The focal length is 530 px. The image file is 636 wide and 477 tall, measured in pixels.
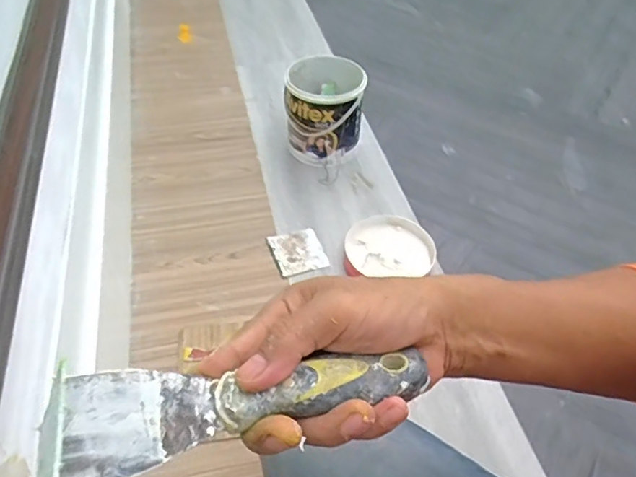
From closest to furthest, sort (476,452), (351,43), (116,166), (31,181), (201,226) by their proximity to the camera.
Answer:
(31,181) < (476,452) < (201,226) < (116,166) < (351,43)

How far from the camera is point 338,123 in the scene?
114.3 centimetres

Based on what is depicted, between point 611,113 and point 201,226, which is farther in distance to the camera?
point 611,113

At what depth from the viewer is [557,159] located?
1.28 meters

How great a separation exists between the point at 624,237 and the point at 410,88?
65.9 cm

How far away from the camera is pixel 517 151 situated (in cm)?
130.2

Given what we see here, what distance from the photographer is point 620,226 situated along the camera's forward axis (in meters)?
1.11

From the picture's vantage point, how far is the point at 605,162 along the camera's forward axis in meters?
1.26

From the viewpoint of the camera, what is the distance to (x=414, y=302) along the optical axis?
283mm

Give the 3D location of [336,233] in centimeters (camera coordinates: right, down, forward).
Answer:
(3.9, -1.1, 110.4)

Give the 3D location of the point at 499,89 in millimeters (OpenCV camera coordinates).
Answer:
(497, -408, 1446)

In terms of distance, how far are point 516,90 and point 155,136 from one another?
3.180 feet

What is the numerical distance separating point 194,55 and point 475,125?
2.753 ft

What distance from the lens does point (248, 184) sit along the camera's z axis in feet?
3.91

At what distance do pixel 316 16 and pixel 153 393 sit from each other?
1.64 m

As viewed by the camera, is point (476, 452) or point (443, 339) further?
point (476, 452)

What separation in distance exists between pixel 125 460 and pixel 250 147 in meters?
1.08

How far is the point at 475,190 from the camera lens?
1187mm

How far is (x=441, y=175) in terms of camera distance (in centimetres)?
120.5

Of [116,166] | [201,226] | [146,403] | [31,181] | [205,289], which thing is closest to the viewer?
[146,403]

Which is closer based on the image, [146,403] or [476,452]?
[146,403]

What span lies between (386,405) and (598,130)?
4.341ft

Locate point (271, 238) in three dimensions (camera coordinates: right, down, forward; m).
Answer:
(-0.094, 0.000, 1.072)
